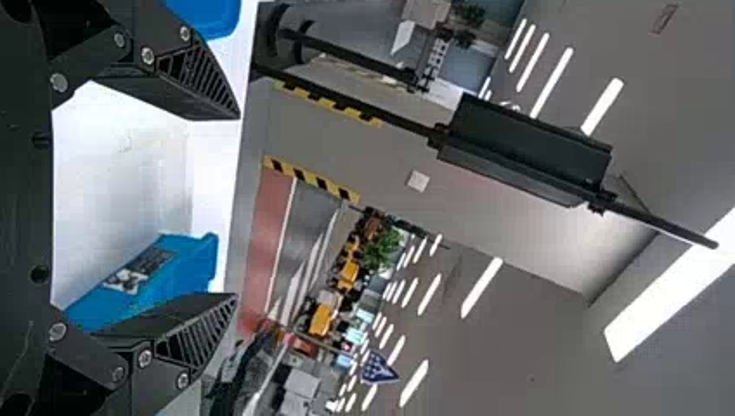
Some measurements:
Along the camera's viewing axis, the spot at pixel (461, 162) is 6.0 feet out.
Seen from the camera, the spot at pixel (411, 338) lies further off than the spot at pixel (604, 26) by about 10.6 feet.
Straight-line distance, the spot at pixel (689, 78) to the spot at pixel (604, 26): 8.8 feet.
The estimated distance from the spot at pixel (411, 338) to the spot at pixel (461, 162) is 23.1 feet.
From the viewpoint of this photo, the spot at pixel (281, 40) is 7.8 feet away.
